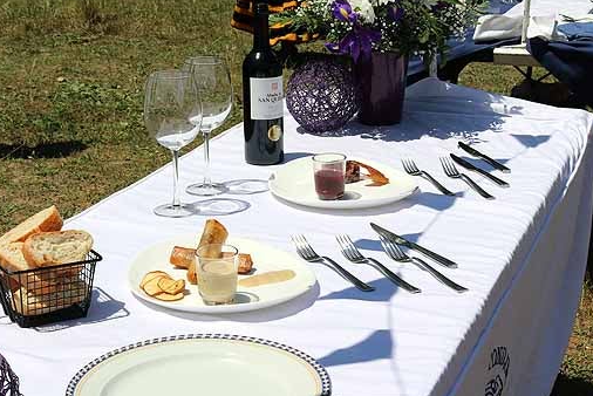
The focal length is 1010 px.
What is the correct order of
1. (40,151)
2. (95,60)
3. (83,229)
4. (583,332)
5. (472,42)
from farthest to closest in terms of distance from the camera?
(95,60) > (40,151) > (472,42) > (583,332) > (83,229)

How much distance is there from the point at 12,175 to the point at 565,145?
321 cm

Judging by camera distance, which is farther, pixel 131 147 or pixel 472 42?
pixel 131 147

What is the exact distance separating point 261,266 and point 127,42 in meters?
6.56

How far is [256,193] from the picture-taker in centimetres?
217

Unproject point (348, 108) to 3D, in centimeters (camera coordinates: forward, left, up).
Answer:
(265, -14, 23)

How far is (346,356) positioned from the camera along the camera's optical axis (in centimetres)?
149

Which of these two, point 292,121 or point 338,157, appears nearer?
point 338,157

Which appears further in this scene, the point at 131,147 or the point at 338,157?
the point at 131,147

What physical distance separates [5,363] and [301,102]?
1497mm

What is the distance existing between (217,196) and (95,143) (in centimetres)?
353

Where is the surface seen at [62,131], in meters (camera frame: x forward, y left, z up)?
(5.76, 1.34, 0.38)

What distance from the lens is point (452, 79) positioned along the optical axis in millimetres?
4324

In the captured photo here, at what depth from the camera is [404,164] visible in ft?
7.66

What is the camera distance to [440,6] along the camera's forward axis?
2660mm

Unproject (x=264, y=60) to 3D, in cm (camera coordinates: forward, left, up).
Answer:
(222, 7, 30)

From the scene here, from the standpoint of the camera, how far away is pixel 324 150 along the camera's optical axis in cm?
251

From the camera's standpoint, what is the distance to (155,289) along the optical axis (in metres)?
1.62

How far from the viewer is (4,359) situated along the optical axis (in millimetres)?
1277

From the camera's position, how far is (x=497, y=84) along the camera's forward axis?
6859 mm

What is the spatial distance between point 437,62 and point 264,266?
5.52ft

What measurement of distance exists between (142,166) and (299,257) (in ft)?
11.3

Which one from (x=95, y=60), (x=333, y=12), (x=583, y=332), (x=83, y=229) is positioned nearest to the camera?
(x=83, y=229)
